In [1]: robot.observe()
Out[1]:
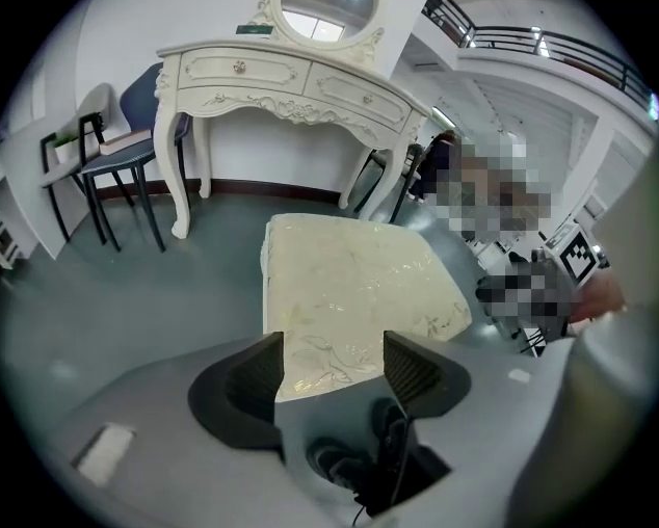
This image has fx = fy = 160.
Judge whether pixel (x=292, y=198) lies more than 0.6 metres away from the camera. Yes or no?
yes
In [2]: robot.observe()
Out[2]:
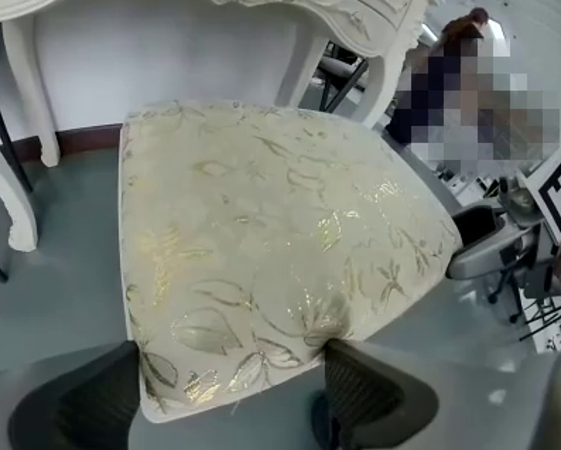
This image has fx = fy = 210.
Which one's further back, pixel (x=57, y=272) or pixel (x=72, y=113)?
pixel (x=72, y=113)
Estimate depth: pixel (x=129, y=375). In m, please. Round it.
approx. 0.05 metres
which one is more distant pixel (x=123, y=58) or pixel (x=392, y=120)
pixel (x=392, y=120)
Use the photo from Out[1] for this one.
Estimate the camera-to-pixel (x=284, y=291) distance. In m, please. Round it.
approx. 0.16 metres
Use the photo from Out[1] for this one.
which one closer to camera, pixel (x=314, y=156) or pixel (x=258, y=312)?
pixel (x=258, y=312)
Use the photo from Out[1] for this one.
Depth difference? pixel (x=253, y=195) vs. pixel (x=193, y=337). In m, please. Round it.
approx. 0.53 metres
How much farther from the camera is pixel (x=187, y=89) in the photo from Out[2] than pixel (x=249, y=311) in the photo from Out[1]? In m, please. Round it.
0.13 metres
